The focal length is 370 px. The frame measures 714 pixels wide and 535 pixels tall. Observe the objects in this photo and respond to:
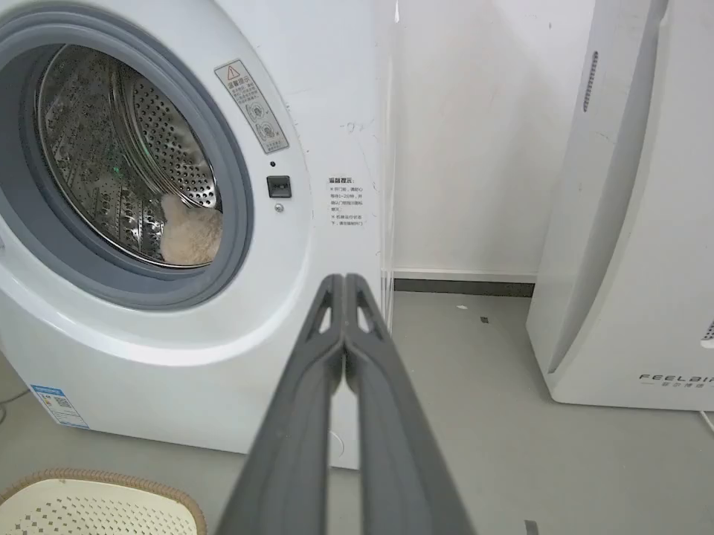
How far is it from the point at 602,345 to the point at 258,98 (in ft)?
2.005

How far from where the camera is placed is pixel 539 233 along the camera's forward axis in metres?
0.865

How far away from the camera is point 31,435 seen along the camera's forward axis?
65.8 cm

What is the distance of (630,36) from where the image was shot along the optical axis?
426mm

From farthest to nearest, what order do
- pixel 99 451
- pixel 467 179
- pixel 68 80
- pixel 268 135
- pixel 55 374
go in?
pixel 467 179 > pixel 99 451 > pixel 55 374 > pixel 68 80 > pixel 268 135

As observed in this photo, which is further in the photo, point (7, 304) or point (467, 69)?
point (467, 69)

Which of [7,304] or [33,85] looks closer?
[33,85]

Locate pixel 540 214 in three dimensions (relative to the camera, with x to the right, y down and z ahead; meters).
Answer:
(0.413, -0.120, 0.841)

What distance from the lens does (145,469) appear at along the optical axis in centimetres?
60.0

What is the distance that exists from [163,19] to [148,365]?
0.431 meters

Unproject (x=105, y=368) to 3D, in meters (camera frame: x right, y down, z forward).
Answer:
(-0.377, 0.152, 0.523)

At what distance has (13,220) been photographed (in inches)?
16.60

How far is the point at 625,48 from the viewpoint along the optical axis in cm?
43.7

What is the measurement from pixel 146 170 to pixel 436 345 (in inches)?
26.41

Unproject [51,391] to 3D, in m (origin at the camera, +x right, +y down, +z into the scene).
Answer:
(-0.519, 0.211, 0.581)

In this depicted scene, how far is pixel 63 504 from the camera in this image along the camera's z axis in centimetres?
45.8

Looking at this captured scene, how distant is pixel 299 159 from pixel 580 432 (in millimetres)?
665

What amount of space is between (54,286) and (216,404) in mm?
280

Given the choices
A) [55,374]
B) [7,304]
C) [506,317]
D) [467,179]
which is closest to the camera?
[7,304]

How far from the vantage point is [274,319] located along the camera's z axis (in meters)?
0.437

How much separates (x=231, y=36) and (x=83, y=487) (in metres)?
0.566

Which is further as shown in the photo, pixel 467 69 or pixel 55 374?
pixel 467 69

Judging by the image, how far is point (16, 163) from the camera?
1.387ft
